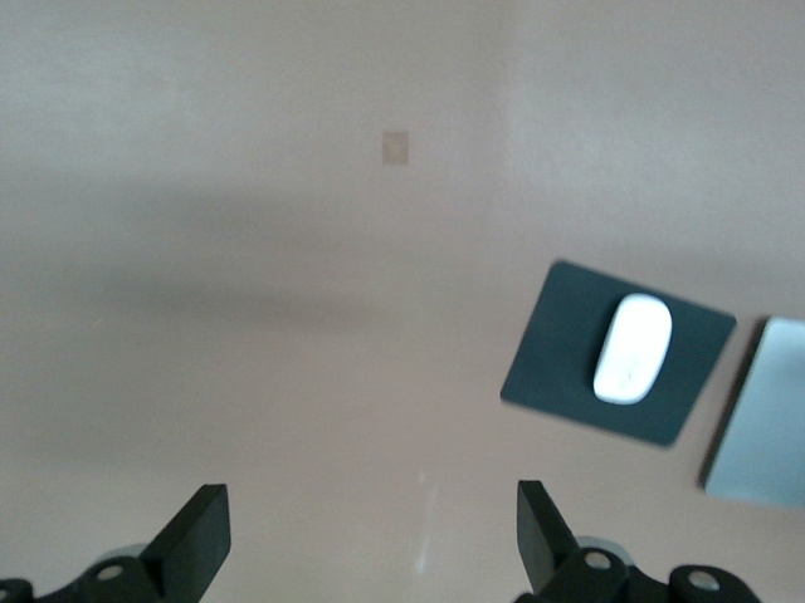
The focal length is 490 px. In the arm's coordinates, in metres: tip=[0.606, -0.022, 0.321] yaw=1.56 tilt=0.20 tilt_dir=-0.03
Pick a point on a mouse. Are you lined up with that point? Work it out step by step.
Mouse: pixel (632, 349)
Going straight down, the gripper lands at: (396, 274)
Offset right in the picture ≈ 0.232 m
Offset up in the picture ≈ -0.076 m
Picture right, in the arm's axes = (cos(yaw), sin(yaw)) = (cos(1.56), sin(1.56)) = (0.011, 1.000)
Picture up, in the arm's axes = (-sin(yaw), cos(yaw)) = (-1.000, 0.011)
Move = offset right × picture right + offset up × picture up = 0.232 × (0.011, 1.000) + (-0.076) × (-1.000, 0.011) = (0.079, 0.231) m
New position = tip + move = (0.606, -0.022) + (0.079, 0.231) = (0.685, 0.209) m
Length of the move = √(0.079² + 0.231²) = 0.244 m
Lined up (within 0.02 m)? 0.244 ≥ 0.02, so no
